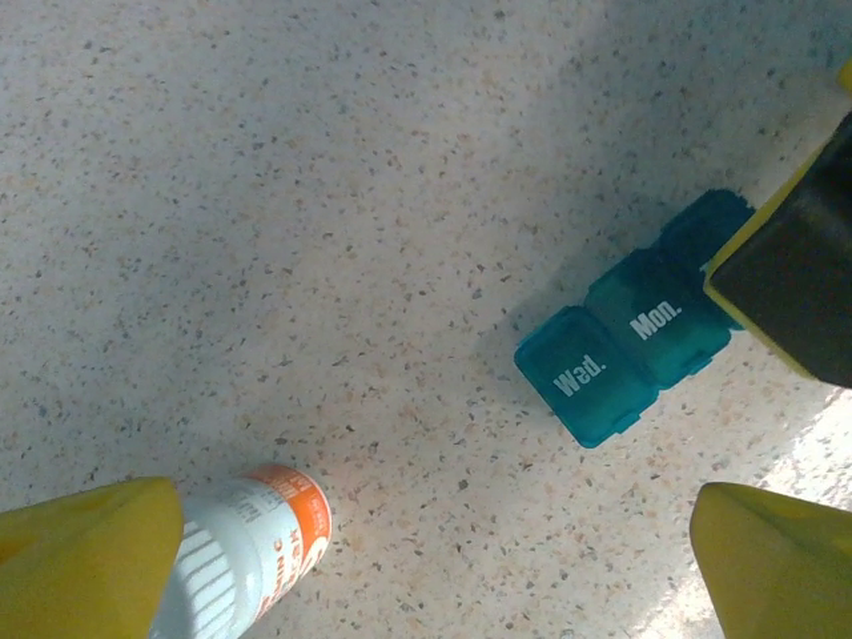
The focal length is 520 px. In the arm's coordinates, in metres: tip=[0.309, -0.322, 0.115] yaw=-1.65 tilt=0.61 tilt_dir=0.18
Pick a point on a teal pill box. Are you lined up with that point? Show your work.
Teal pill box: pixel (626, 352)
Spot straight below the gripper: (482, 441)
Error right in the image ≈ 0.048 m
Error up in the image ≈ 0.032 m
Image right, in the arm's axes = (cos(yaw), sin(yaw)) = (cos(-1.65), sin(-1.65)) = (-0.079, -0.997)
Image up, in the arm's axes = (-sin(yaw), cos(yaw)) = (0.997, -0.079)
Move = error right · image right + error up · image up = 0.048 · (-0.079, -0.997) + 0.032 · (0.997, -0.079) = (0.028, -0.050) m
New position = tip + move = (0.309, -0.322) + (0.028, -0.050) = (0.337, -0.372) m
Length of the move = √(0.028² + (-0.050)²) = 0.057 m
Lined up (within 0.02 m)? 0.057 ≥ 0.02, so no
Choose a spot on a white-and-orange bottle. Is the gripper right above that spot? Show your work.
White-and-orange bottle: pixel (254, 539)
Spot straight below the gripper: (482, 441)
Error right in the image ≈ -0.061 m
Error up in the image ≈ -0.024 m
Image right, in the arm's axes = (cos(yaw), sin(yaw)) = (cos(-1.65), sin(-1.65)) = (-0.079, -0.997)
Image up, in the arm's axes = (-sin(yaw), cos(yaw)) = (0.997, -0.079)
Move = error right · image right + error up · image up = -0.061 · (-0.079, -0.997) + (-0.024) · (0.997, -0.079) = (-0.019, 0.063) m
New position = tip + move = (0.309, -0.322) + (-0.019, 0.063) = (0.290, -0.259) m
Length of the move = √((-0.019)² + 0.063²) = 0.066 m
Lined up (within 0.02 m)? 0.066 ≥ 0.02, so no
